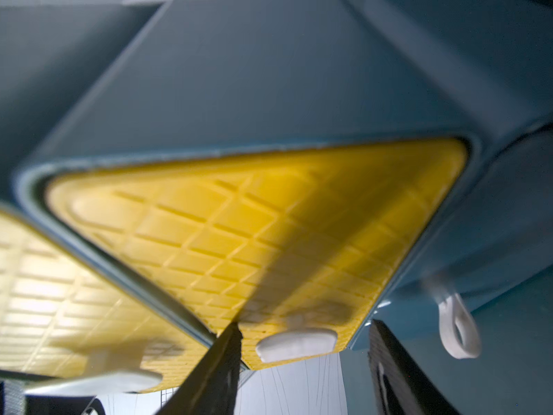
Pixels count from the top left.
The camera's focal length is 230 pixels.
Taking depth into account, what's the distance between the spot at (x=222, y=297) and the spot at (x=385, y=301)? approx. 7.1 cm
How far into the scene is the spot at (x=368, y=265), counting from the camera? approx. 7.5 cm
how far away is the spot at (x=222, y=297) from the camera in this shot approx. 8.1 cm
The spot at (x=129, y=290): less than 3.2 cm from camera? no
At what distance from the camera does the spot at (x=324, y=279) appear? approx. 7.9 cm
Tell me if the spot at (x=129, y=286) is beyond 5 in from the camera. no
